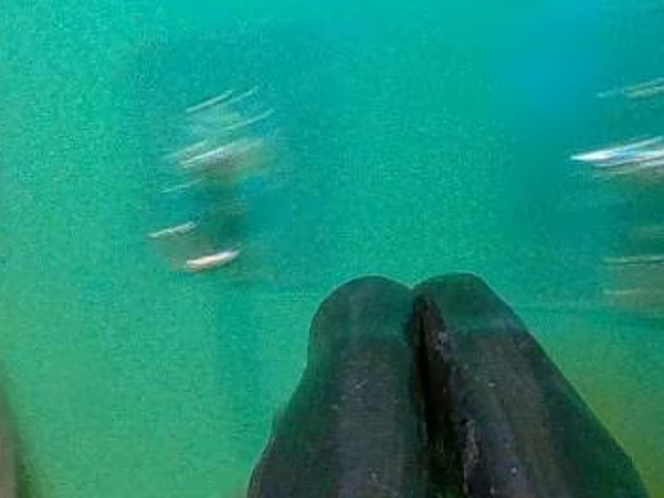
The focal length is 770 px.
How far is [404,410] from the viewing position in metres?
0.070

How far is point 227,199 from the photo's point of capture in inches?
7.19

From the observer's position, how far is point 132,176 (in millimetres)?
196

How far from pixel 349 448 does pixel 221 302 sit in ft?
0.418

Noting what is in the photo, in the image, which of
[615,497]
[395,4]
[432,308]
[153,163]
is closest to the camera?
[615,497]

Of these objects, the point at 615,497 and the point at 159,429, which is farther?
the point at 159,429

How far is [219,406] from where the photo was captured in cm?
19.5

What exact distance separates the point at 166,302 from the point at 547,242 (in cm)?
9.9

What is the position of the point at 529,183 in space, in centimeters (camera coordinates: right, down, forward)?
(3.8, -1.3, 14.6)

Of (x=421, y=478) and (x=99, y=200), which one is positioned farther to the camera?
(x=99, y=200)

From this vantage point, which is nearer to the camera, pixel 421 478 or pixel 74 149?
pixel 421 478

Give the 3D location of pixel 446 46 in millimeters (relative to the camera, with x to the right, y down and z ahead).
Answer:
(23, -40, 151)

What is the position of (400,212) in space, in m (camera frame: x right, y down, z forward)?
(0.015, -0.008, 0.162)

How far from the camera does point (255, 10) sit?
6.74 inches

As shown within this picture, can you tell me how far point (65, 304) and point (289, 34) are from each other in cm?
10.2

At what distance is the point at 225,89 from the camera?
0.585 feet

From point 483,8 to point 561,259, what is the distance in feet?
0.166

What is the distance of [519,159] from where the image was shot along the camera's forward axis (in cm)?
14.7

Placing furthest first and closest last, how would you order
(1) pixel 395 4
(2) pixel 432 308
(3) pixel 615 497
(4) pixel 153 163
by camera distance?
(4) pixel 153 163 > (1) pixel 395 4 > (2) pixel 432 308 > (3) pixel 615 497

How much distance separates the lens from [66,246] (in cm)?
21.1

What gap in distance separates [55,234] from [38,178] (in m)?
0.016

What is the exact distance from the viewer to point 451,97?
0.152 metres

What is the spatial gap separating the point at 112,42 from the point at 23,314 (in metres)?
0.084
